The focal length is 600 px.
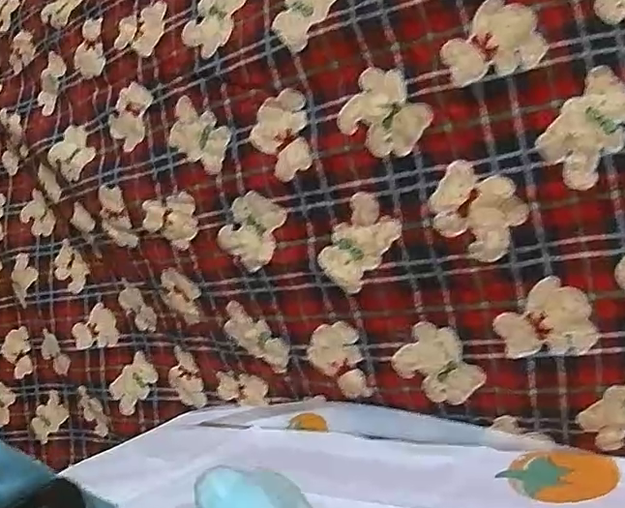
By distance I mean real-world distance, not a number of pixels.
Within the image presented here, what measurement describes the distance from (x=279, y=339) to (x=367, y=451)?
137 millimetres

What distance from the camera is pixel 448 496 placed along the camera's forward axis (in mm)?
389

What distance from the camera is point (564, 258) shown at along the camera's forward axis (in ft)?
1.307

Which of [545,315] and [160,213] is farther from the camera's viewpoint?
[160,213]

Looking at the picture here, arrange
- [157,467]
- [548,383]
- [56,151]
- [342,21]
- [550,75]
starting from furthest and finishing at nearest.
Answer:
[56,151], [157,467], [342,21], [548,383], [550,75]

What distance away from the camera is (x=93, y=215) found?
0.673m

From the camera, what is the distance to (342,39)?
45.8 centimetres

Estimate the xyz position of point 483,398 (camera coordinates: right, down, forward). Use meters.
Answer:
(0.138, 0.110, 0.454)

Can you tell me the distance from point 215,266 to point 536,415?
0.326m

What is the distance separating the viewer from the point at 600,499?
0.347 meters

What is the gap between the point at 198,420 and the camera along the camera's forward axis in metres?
0.624

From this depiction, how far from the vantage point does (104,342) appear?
74.8 centimetres

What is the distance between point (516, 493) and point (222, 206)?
35.7 cm

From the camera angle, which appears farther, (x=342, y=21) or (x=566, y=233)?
(x=342, y=21)

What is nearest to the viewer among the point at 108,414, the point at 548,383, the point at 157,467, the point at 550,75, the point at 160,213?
the point at 550,75

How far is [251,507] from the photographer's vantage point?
108 millimetres

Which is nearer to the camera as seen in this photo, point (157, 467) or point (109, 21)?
point (157, 467)

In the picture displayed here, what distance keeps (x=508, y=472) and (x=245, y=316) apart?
0.290m

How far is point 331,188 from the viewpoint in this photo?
48.8 centimetres

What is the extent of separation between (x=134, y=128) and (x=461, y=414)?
430mm

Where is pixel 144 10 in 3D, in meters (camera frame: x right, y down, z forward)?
(-0.169, -0.271, 0.585)

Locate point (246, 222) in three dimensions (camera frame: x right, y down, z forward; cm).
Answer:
(-6.0, -3.0, 54.4)

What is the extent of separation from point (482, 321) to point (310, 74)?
24.1 centimetres
